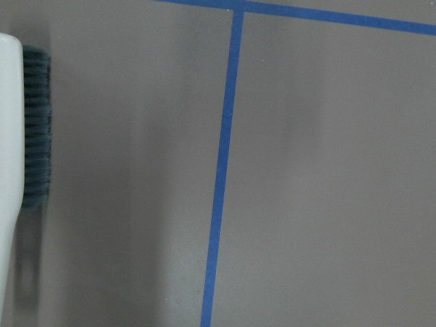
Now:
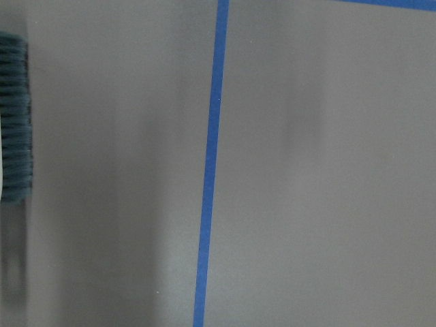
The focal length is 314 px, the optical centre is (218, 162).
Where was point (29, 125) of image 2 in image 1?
[49, 134]
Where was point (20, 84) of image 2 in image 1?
[42, 95]
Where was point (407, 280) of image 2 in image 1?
[408, 292]
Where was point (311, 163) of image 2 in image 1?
[317, 177]
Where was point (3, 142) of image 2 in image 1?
[26, 150]
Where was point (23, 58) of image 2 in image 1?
[46, 71]
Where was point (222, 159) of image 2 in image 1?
[232, 171]
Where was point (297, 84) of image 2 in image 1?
[305, 102]
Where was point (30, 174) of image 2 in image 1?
[48, 181]
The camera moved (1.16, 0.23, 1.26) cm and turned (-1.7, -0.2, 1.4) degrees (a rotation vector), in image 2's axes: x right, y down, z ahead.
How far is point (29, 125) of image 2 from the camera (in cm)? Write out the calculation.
In image 1: (49, 134)
Lens distortion: small
Without the rotation = (49, 134) rotated by (1.7, 0.2, -1.4) degrees = (49, 129)
Shift in x = 49 - 29 = 20 px
Pixels from centre = 49 - 218 = -169 px
Depth = (focal length · move right - pixels from centre · move ahead) / shift = (314 · 1.16 - (-169) · 1.26) / 20 = (364.24 - (-212.94)) / 20 = 577.18 / 20 = 28.9 cm
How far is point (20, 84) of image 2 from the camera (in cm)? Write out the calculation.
In image 1: (42, 95)
Lens distortion: small
Without the rotation = (42, 95) rotated by (1.7, 0.2, -1.4) degrees = (41, 90)
Shift in x = 41 - 20 = 21 px
Pixels from centre = 41 - 218 = -177 px
Depth = (focal length · move right - pixels from centre · move ahead) / shift = (314 · 1.16 - (-177) · 1.26) / 21 = (364.24 - (-223.02)) / 21 = 587.26 / 21 = 28.0 cm
